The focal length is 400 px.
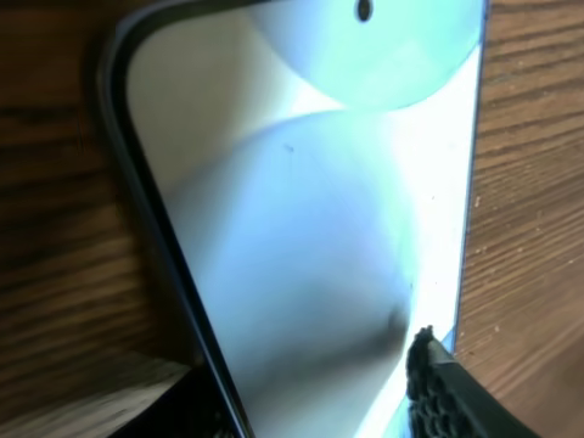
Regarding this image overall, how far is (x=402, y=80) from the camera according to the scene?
7.7cm

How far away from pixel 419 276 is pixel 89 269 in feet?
0.252

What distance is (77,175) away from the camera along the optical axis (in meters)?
0.065

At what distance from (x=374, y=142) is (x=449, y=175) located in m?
0.028

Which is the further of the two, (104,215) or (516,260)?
(516,260)

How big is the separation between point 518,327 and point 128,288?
0.158m

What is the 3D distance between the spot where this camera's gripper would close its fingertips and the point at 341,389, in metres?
0.016

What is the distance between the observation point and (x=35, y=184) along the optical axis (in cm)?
6.4

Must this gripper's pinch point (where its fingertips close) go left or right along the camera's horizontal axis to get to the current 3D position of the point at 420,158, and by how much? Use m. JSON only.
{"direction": "right", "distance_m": 0.025}

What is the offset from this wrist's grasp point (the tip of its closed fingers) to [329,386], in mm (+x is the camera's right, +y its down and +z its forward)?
(6, 9, 5)

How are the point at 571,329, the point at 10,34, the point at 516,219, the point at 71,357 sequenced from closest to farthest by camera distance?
the point at 10,34 < the point at 71,357 < the point at 516,219 < the point at 571,329

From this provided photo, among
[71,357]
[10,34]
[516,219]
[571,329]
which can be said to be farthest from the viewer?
[571,329]

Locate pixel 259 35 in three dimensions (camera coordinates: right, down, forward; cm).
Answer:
(-0.5, -2.8, 6.1)

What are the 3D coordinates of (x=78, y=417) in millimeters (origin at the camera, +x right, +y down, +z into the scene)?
(-46, 43, 87)

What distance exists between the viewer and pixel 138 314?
0.267ft

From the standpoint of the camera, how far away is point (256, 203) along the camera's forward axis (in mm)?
73

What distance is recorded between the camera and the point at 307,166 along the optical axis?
7.5cm

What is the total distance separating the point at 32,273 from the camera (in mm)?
69

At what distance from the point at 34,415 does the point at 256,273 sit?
5.4 cm

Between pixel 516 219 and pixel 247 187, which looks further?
pixel 516 219

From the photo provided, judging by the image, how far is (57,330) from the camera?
76 mm

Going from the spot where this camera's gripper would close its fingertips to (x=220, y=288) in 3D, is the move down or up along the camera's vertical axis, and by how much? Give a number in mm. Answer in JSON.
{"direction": "up", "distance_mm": 20}

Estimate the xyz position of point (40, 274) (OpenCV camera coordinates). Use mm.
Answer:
(-43, 10, 70)

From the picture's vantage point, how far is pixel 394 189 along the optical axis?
0.088m

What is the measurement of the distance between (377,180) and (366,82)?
0.83 inches

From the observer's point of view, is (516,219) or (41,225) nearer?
(41,225)

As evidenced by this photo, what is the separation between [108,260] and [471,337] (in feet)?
0.433
